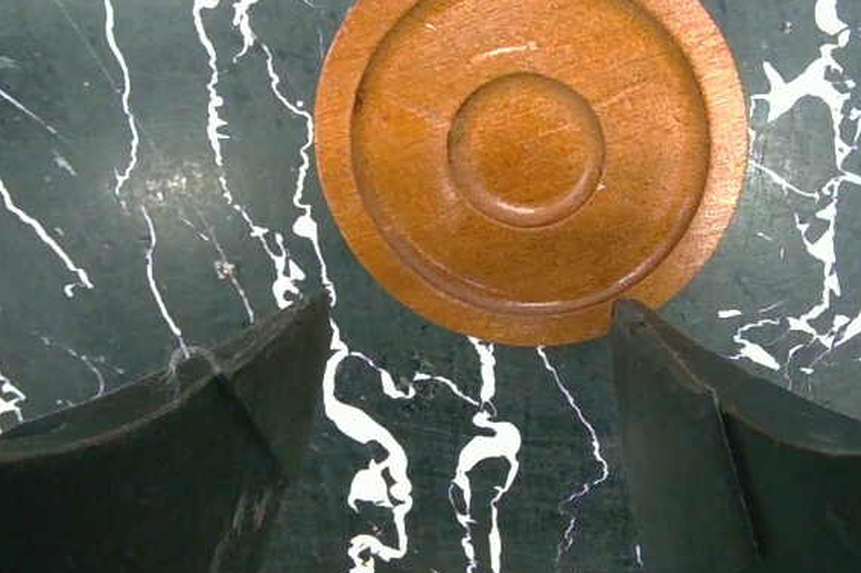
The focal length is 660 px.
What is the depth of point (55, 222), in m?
0.204
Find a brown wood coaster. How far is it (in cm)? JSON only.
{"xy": [531, 113], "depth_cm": 16.6}
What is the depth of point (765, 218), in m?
0.176
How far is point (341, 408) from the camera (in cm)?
21.7
